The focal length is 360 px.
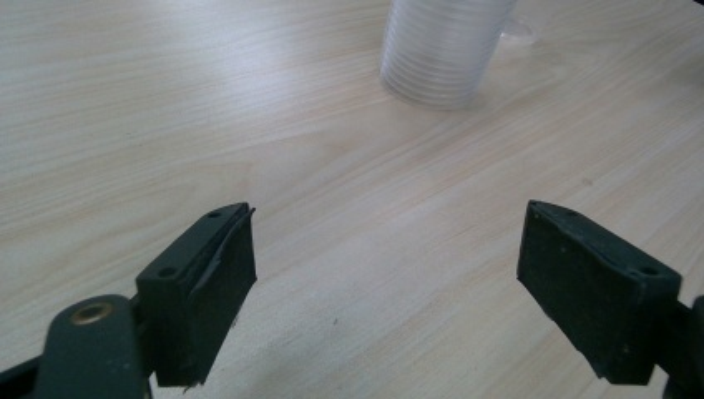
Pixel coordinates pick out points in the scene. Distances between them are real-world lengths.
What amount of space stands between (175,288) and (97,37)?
25.2cm

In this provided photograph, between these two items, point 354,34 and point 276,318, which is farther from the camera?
point 354,34

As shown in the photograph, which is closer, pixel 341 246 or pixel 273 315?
pixel 273 315

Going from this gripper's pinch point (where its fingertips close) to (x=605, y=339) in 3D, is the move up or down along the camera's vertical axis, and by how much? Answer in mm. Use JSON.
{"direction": "down", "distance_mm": 20}

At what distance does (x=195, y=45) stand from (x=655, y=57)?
1.296 feet

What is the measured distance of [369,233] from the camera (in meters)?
0.17

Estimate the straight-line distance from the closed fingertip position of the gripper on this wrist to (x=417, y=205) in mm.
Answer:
79

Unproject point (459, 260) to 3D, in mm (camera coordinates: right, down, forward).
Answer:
(51, 29, 173)

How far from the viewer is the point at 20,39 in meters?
0.22

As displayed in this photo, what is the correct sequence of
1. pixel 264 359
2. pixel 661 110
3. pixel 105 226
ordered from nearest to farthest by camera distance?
pixel 264 359 < pixel 105 226 < pixel 661 110

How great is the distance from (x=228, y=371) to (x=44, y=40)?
24.1 centimetres

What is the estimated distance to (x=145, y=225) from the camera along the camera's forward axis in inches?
6.35

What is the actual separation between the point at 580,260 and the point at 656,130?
0.26m

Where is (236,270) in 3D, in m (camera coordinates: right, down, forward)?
(-0.028, 0.017, 0.087)

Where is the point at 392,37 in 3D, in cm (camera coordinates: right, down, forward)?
(2.5, -9.9, 22.0)

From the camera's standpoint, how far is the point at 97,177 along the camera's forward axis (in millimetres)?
173

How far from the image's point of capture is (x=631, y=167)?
0.760 ft

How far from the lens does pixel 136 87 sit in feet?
0.70

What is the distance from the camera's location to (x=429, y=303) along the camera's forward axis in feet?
0.52

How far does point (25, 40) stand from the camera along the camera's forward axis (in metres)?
0.22

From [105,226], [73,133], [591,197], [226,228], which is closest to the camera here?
[226,228]

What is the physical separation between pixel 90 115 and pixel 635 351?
24.5cm

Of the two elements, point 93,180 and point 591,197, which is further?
point 591,197

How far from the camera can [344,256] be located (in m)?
0.17

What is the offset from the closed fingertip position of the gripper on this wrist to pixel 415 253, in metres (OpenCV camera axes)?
(0.021, 0.018, 0.058)

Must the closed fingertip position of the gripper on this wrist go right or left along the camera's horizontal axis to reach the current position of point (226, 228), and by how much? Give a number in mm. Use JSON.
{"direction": "left", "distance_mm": 39}

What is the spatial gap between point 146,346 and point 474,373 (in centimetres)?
12.3
